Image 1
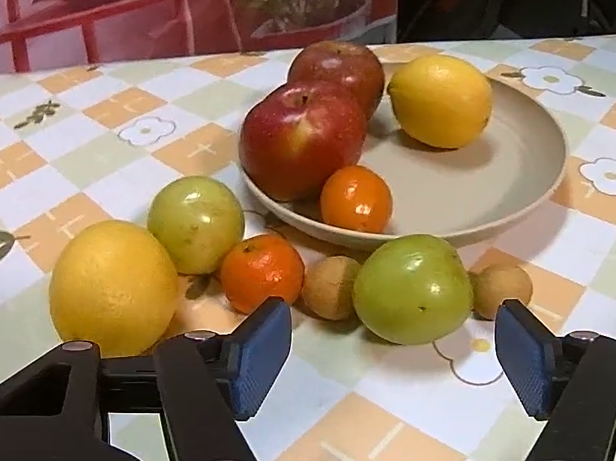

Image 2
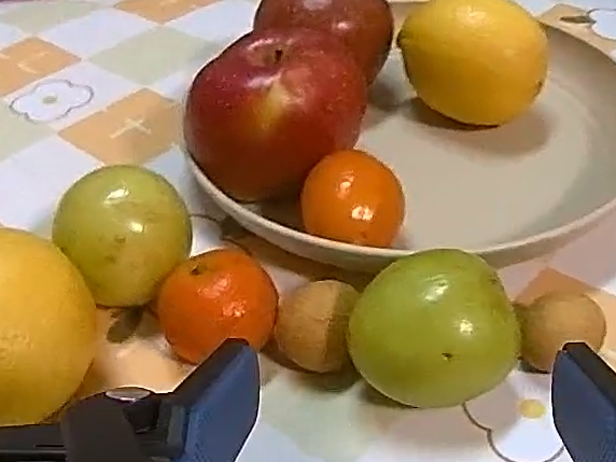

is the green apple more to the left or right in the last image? right
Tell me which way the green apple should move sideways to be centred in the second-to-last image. left
